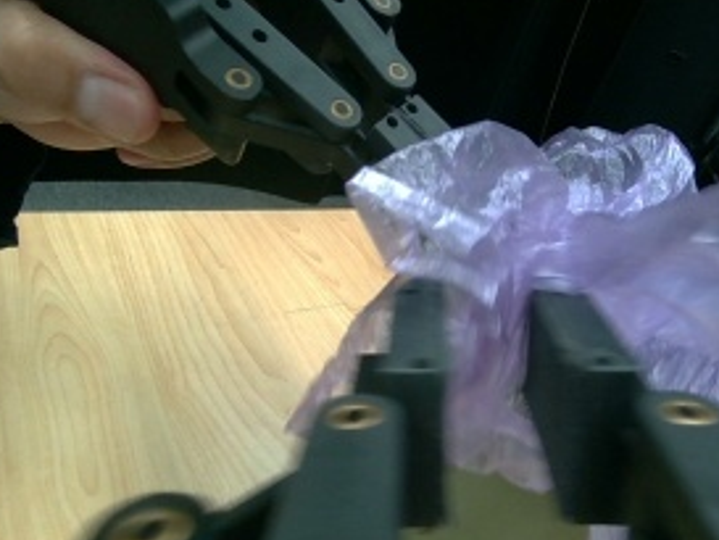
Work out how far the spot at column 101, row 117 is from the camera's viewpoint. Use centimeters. 15.8 cm
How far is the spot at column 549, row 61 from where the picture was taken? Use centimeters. 144.0 cm
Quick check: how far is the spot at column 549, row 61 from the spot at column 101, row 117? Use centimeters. 148.6 cm
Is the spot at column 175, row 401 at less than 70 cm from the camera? yes
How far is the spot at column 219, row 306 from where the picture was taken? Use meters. 0.463 m
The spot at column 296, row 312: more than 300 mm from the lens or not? yes
